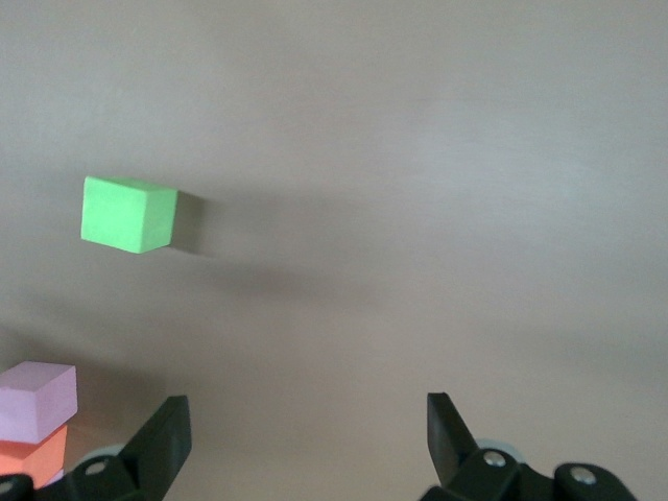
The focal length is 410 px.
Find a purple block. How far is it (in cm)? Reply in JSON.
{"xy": [38, 391], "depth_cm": 41.3}
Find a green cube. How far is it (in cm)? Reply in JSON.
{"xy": [128, 213], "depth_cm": 36.1}
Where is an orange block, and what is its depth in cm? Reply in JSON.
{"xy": [40, 461], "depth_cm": 44.6}
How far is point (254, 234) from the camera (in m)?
0.43
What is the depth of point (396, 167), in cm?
40.1
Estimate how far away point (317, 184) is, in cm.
41.1
